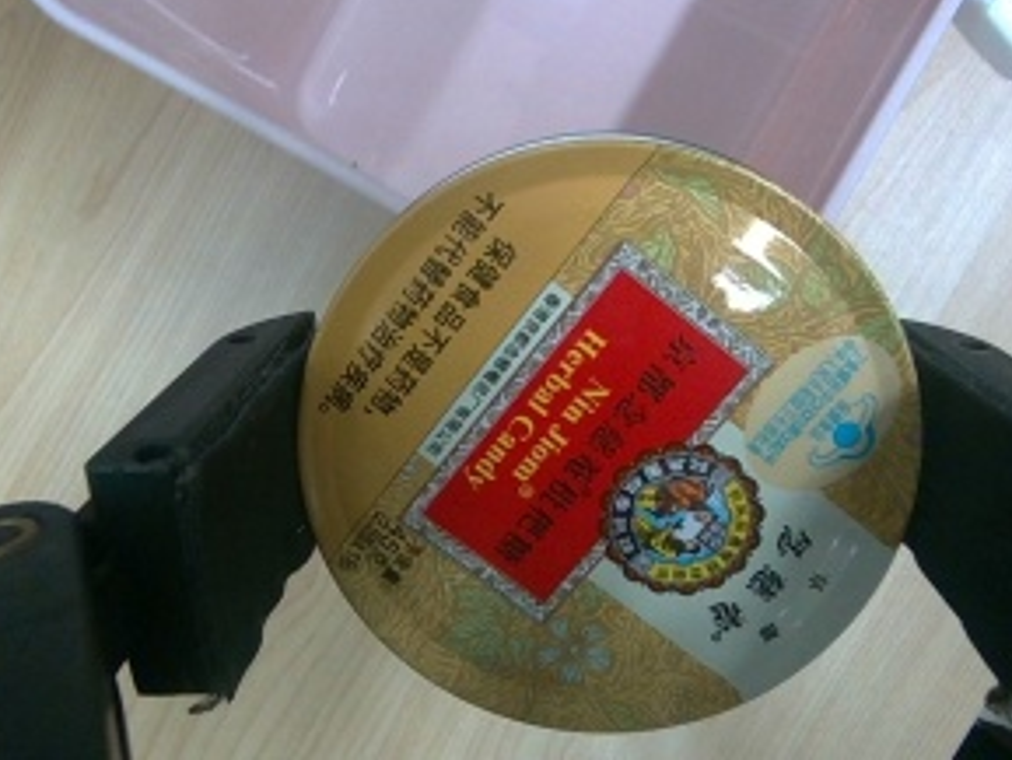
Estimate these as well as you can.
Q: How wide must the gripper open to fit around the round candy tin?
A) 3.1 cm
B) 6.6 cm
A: B
